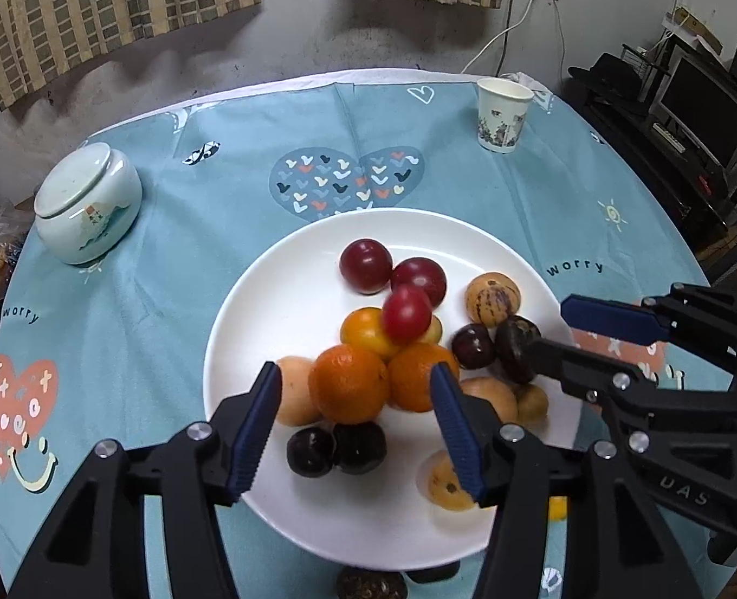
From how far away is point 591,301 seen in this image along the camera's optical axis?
0.135 m

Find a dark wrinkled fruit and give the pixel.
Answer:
(370, 592)

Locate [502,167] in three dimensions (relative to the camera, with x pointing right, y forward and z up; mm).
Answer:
(159, 348, 153)

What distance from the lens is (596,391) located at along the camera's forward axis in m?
0.098

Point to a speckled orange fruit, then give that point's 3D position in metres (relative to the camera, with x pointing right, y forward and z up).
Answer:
[445, 482], at (0.043, 0.162, -0.102)

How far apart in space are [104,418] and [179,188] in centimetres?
24.5

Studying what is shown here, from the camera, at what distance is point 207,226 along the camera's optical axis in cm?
28.4

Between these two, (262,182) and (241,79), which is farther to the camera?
(241,79)

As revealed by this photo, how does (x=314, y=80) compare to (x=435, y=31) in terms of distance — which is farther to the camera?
(x=435, y=31)

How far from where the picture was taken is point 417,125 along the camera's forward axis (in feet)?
1.232

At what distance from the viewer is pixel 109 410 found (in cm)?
19.0

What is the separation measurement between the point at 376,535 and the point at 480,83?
1.449 feet

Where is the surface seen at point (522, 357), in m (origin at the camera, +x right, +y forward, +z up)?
(0.098, 0.194, -0.037)

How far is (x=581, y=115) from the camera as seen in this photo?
876mm

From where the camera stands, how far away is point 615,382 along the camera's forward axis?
0.088 meters

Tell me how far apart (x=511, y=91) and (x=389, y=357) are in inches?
13.13

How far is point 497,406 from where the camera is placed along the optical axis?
181 mm

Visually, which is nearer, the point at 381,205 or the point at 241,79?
the point at 381,205

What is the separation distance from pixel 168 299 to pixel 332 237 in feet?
0.485
